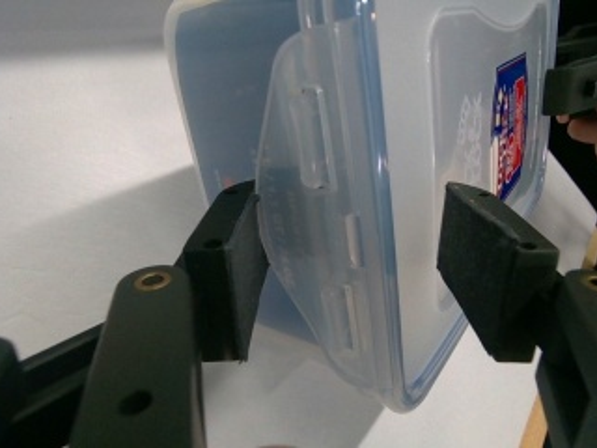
farther from camera: pixel (153, 219) than pixel (153, 79)?
Answer: Nope
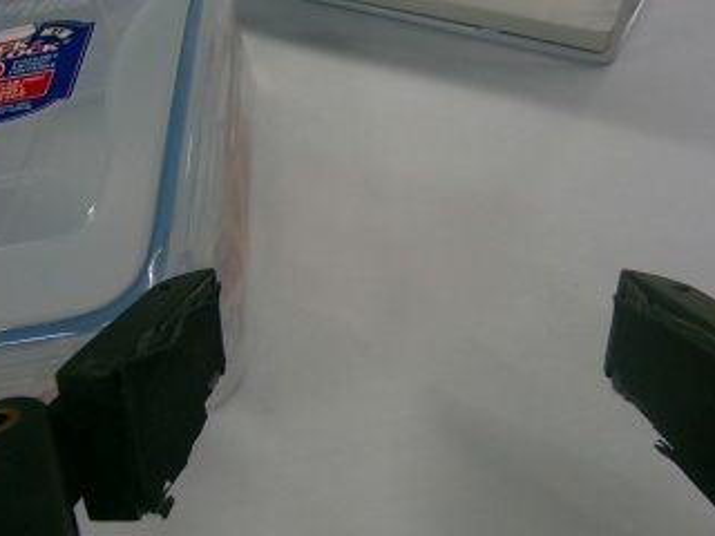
farther from camera: pixel (707, 320) than pixel (365, 385)?
Answer: Nope
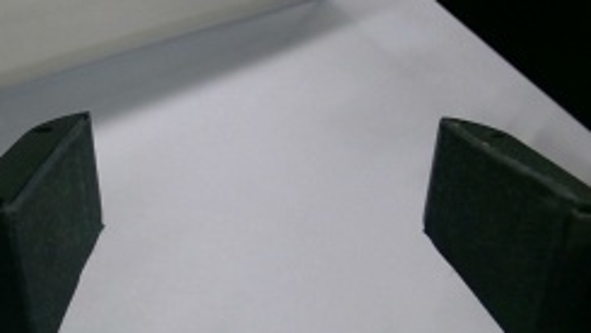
farther from camera: pixel (273, 3) than pixel (416, 276)?
Answer: Yep
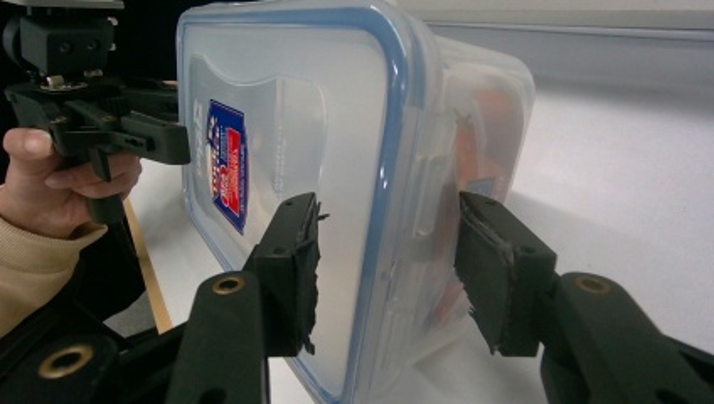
farther from camera: pixel (76, 182) than pixel (495, 376)?
Answer: Yep
